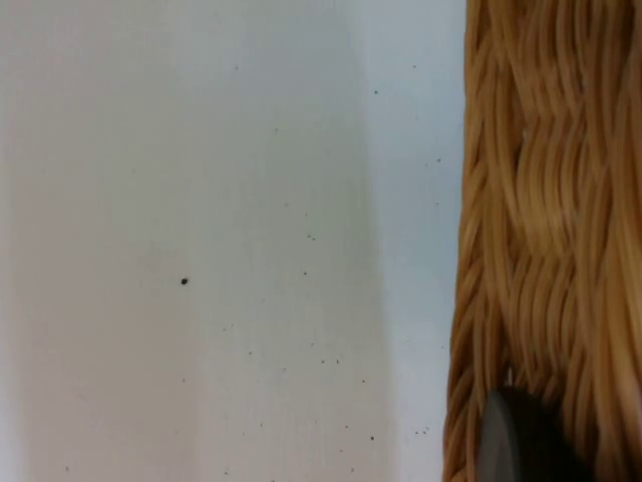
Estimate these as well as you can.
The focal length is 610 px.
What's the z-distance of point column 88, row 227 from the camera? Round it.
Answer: 0.21 metres
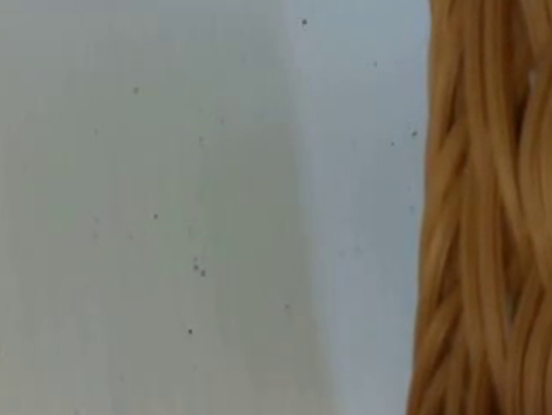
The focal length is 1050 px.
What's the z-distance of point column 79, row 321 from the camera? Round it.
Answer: 0.23 metres
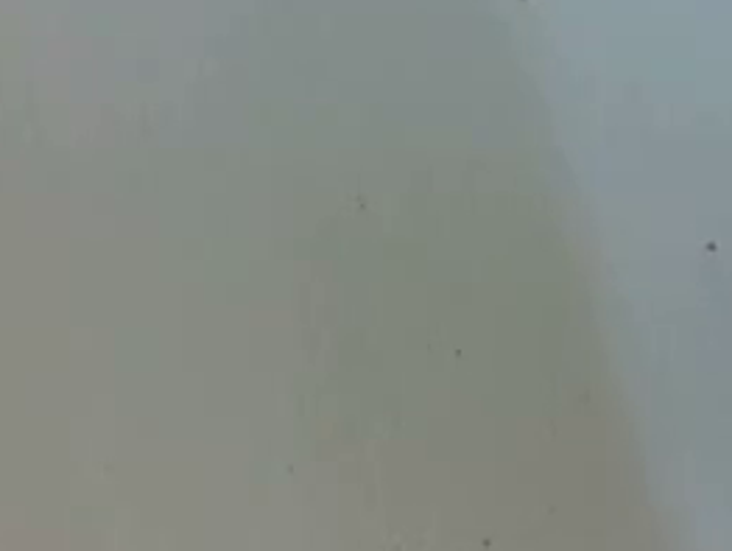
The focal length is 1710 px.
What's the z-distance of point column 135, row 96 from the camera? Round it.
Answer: 0.25 metres
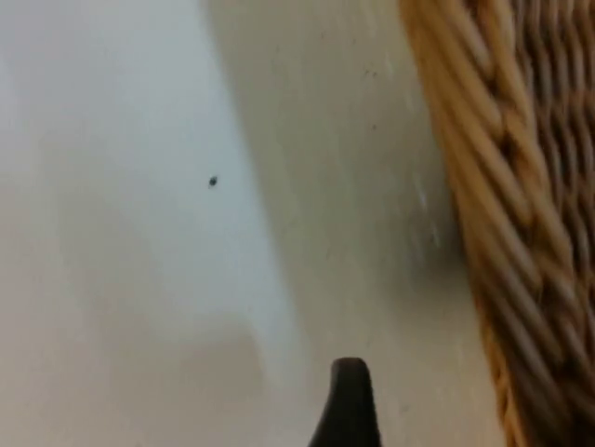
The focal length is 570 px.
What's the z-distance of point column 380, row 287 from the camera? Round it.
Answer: 0.16 metres
